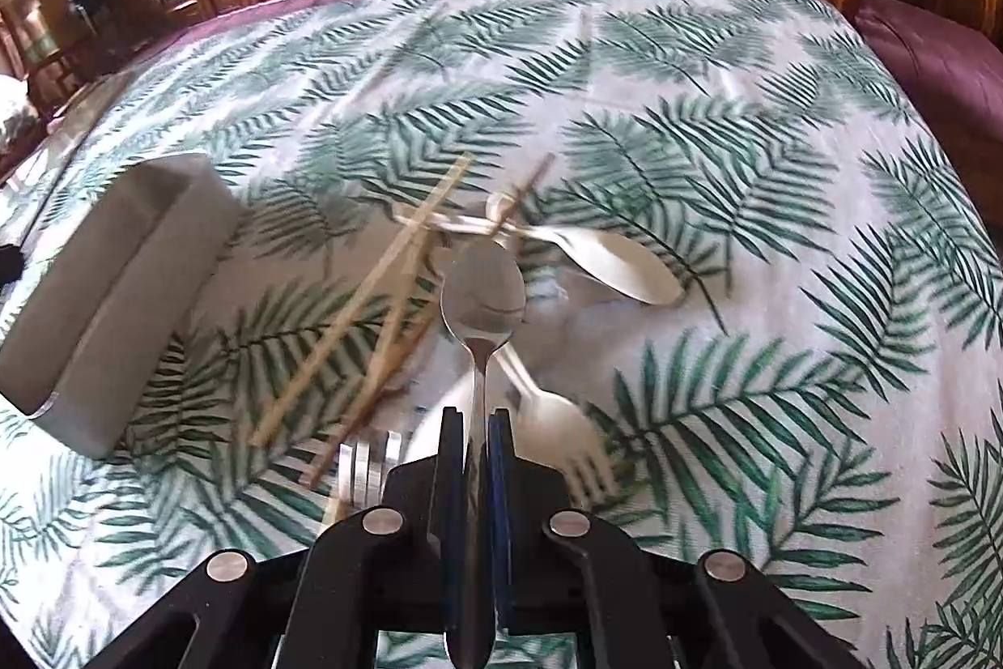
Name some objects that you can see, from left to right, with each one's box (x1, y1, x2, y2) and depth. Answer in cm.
wooden chopstick: [249, 154, 474, 447], 23.1 cm
wooden chopstick: [300, 153, 555, 488], 21.5 cm
metal fork: [322, 428, 402, 530], 19.2 cm
white plastic spoon: [427, 212, 684, 305], 21.4 cm

